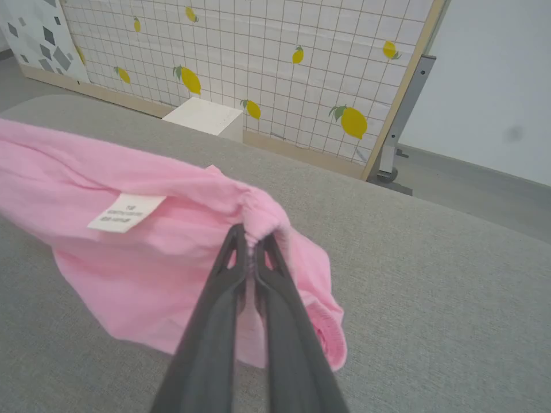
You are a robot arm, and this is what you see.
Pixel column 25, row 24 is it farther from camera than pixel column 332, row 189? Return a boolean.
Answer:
True
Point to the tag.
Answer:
column 127, row 213
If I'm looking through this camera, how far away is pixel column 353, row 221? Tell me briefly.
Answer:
The distance from the camera to pixel column 353, row 221 is 39.2 centimeters.
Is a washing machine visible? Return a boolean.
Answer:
False
